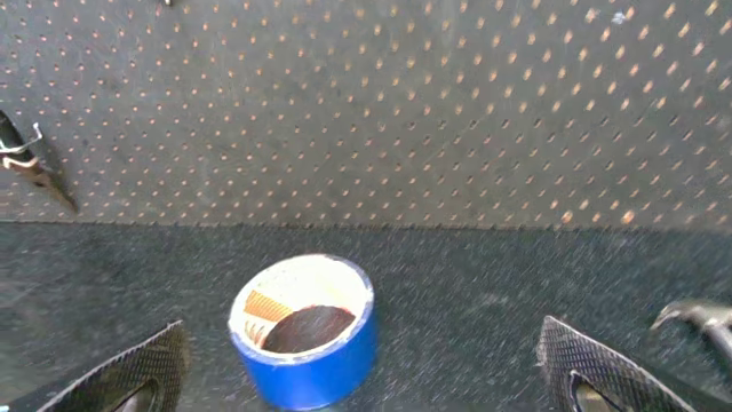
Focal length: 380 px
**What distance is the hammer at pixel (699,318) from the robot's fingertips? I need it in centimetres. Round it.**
28 cm

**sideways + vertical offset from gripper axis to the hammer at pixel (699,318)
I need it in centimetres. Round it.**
23 cm right and 11 cm down

